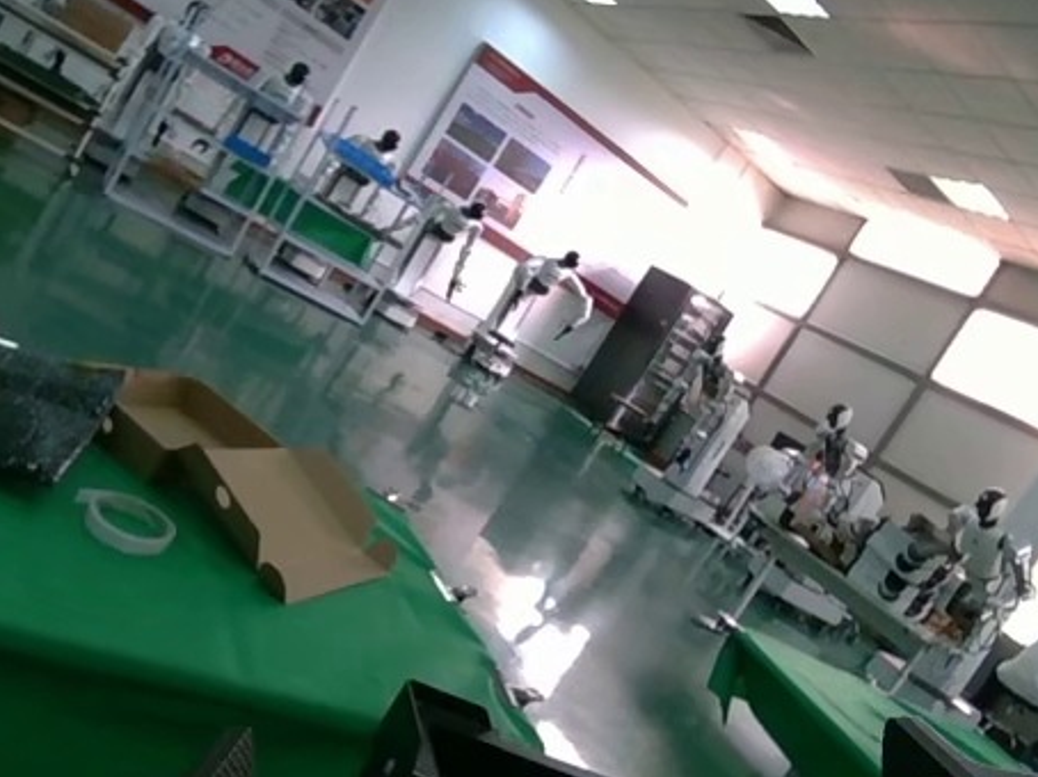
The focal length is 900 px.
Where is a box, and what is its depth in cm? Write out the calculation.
Position in the image: (298, 519)
Edge pixels: (126, 372), (365, 581)
Span in pixels = √((365 - 126)² + (581 - 372)²) = 317 px
Real span ≈ 41.1 cm
Depth = focal length · real span / span in pixels = 900 · 41.1 / 317 = 116.7 cm
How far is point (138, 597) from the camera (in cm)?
80.7
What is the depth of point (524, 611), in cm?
379.3
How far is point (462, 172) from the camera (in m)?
8.562
